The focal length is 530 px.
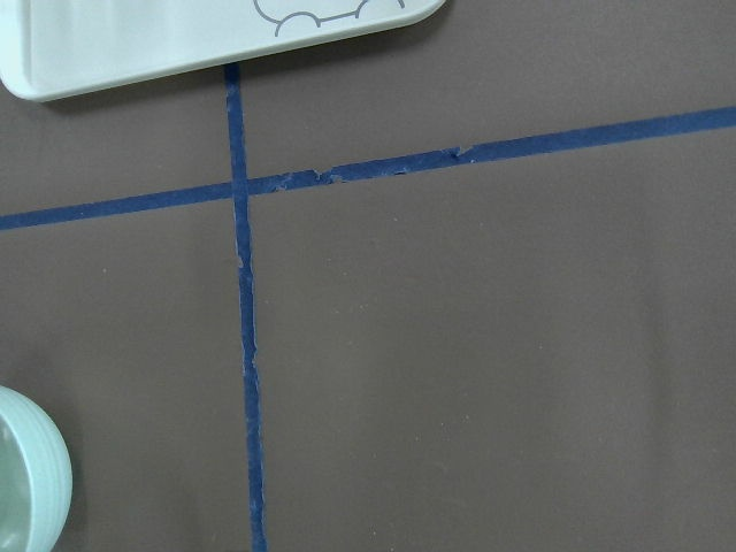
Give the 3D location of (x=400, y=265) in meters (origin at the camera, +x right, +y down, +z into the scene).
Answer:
(0.017, -0.005, 0.296)

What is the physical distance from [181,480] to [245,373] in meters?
0.078

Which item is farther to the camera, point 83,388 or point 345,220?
point 83,388

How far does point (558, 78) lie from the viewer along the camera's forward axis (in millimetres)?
280

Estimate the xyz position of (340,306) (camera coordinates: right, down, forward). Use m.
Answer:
(-0.016, 0.018, 0.303)

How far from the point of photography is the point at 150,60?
1.112 ft

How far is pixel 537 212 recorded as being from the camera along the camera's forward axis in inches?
10.99

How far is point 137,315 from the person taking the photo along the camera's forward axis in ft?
1.102

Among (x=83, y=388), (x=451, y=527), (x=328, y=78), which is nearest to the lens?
(x=451, y=527)

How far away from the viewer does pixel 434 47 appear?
0.297m

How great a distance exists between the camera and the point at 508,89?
0.937 ft

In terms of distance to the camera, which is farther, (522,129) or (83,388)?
(83,388)

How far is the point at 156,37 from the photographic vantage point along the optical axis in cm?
33.9

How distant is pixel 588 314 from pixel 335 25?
0.704ft

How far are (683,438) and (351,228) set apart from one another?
0.200 m

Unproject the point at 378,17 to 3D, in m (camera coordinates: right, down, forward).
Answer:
(0.005, -0.146, 0.303)

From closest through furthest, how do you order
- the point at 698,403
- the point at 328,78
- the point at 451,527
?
the point at 698,403, the point at 451,527, the point at 328,78

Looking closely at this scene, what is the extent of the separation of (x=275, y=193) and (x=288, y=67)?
0.250ft

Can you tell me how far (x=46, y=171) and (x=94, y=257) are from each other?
72mm

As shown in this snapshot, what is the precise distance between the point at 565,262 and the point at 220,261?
0.649 feet

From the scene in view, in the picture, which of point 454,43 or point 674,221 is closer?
point 674,221

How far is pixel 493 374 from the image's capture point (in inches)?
11.05

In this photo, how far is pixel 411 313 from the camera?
0.962 ft
